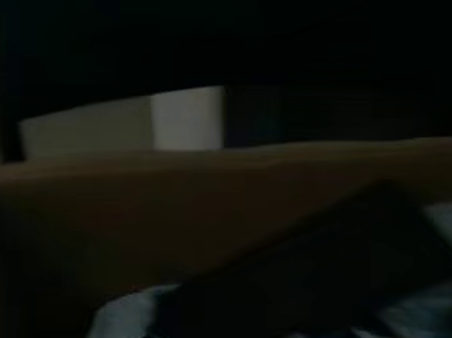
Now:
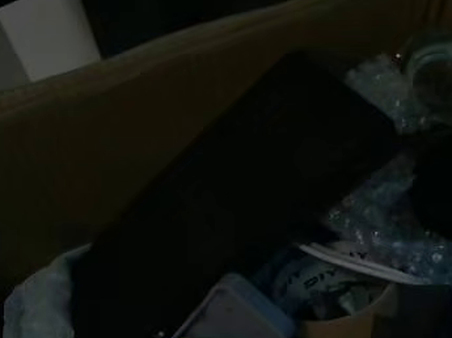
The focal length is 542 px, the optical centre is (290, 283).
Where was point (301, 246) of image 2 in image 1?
[357, 332]
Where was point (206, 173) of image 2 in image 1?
[294, 253]
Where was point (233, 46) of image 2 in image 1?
[343, 163]
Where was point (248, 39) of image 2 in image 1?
[356, 161]
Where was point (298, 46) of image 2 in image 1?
[393, 176]
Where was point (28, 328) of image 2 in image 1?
[114, 336]
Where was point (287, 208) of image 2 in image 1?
[356, 295]
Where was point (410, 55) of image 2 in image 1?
out of view
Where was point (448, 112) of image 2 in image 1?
out of view
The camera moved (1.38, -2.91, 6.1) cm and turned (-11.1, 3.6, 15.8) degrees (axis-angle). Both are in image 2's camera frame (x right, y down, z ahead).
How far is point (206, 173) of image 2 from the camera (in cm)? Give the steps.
Match in image 1: (294, 253)
Lens distortion: small
Corrected for the turn = (294, 253) rotated by (11.1, -3.6, -15.8) degrees = (237, 151)
Shift in x = 237 - 206 = 31 px
Pixels from centre = 237 - 290 = -53 px
Depth = (focal length * move right - pixels from centre * move ahead) / shift = (542 * 1.38 - (-53) * 6.1) / 31 = (747.96 - (-323.3)) / 31 = 1071.26 / 31 = 34.6 cm
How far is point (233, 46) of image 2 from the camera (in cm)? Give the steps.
Match in image 1: (343, 163)
Lens distortion: small
Corrected for the turn = (343, 163) rotated by (11.1, -3.6, -15.8) degrees = (260, 42)
Shift in x = 260 - 233 = 27 px
Pixels from centre = 260 - 290 = -30 px
Depth = (focal length * move right - pixels from centre * move ahead) / shift = (542 * 1.38 - (-30) * 6.1) / 27 = (747.96 - (-183)) / 27 = 930.96 / 27 = 34.5 cm
